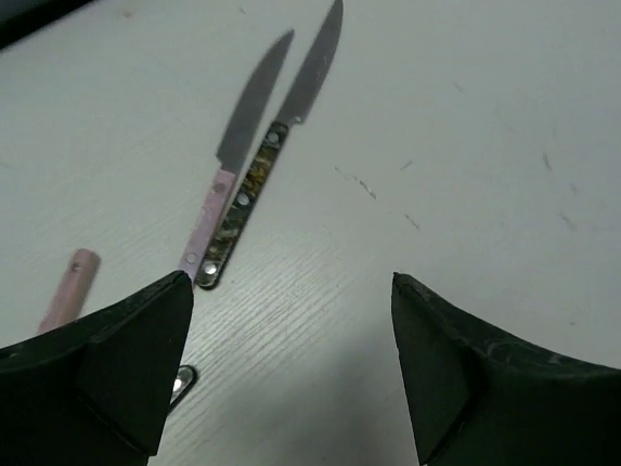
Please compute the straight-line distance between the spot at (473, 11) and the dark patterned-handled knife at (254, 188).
22.0 cm
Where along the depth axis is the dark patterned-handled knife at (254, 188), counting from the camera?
26.0 cm
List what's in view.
Two knives, two partly hidden handles, white surface, black gripper fingers
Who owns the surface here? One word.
Unknown
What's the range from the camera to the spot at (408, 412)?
23.4 cm
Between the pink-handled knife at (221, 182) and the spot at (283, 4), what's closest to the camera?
the pink-handled knife at (221, 182)
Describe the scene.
Two knives lie side by side on a scuffed white surface, one with a pink handle and one with a dark patterned handle. Near the lower left, a pink handle and a dark riveted handle are partly hidden by one of the two black gripper fingers.
